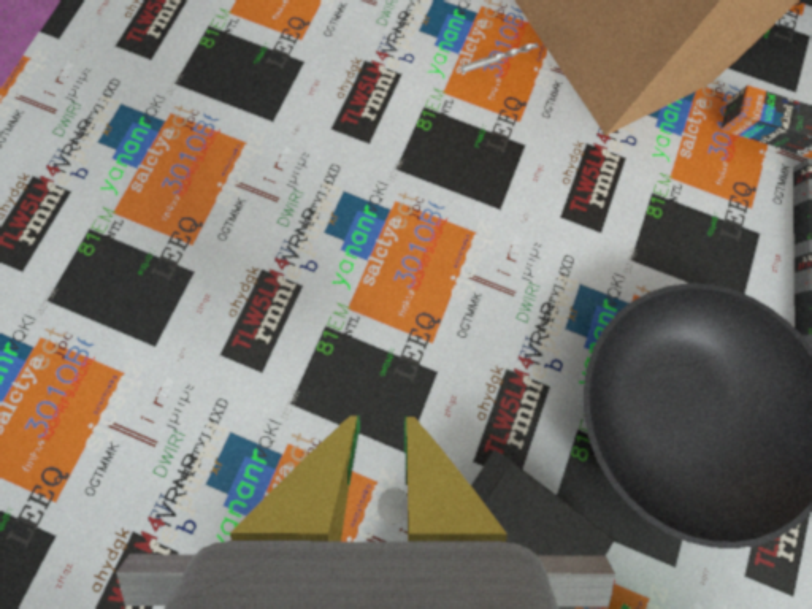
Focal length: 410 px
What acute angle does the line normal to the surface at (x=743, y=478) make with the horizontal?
54 deg
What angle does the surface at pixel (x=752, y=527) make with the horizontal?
60 deg
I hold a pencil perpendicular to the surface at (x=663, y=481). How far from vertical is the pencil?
30 deg
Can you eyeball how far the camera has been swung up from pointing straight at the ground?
11 deg
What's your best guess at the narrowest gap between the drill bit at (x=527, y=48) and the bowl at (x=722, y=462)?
17.8 cm
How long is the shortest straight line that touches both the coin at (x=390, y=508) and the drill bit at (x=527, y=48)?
26.2 cm
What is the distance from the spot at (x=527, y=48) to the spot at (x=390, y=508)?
30.0 cm
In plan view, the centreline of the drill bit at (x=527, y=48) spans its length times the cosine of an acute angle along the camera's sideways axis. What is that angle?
21 deg
